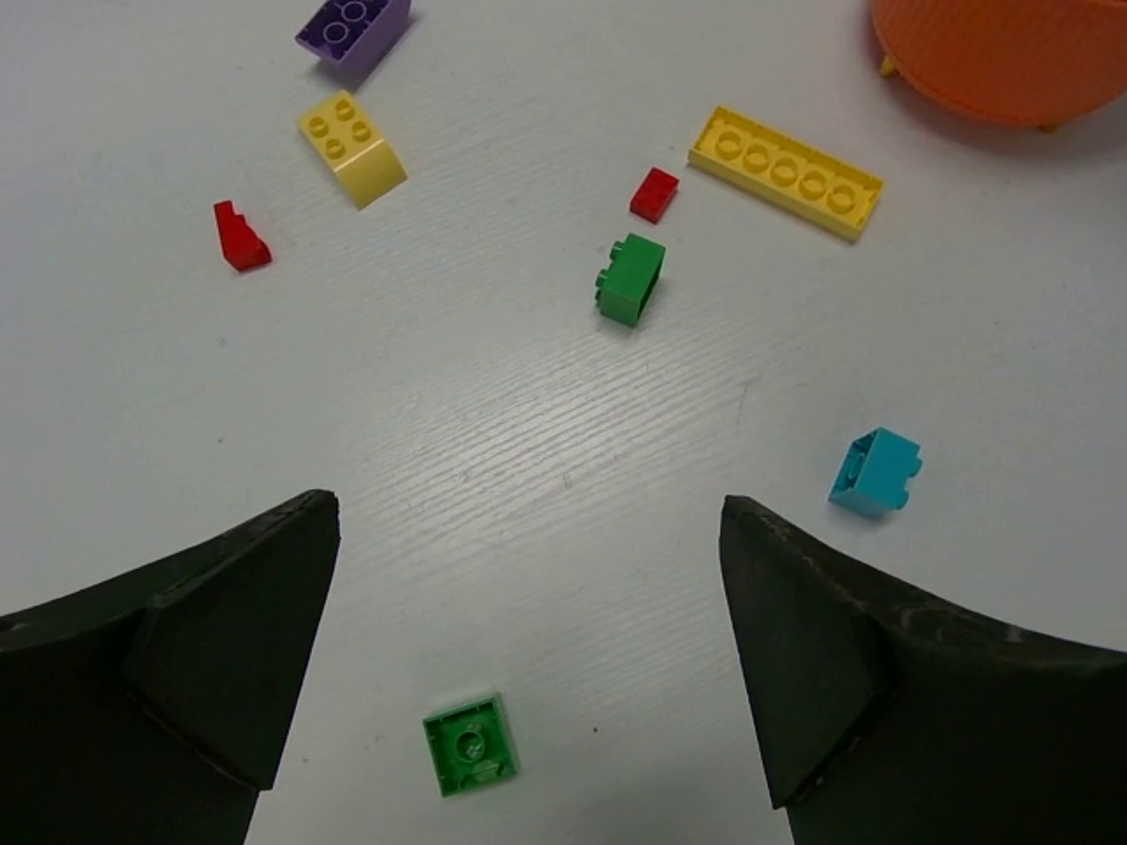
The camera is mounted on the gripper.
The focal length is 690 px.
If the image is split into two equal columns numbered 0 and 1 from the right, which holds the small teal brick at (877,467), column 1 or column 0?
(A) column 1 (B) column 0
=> (B) column 0
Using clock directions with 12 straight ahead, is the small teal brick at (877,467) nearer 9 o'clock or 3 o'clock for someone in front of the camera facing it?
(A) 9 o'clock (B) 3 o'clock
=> (A) 9 o'clock
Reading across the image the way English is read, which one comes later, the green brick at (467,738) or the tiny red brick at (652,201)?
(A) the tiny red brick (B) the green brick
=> (A) the tiny red brick
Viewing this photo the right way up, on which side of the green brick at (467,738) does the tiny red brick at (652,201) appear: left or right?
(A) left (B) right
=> (B) right
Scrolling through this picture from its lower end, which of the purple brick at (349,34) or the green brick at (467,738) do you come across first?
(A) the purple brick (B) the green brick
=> (B) the green brick
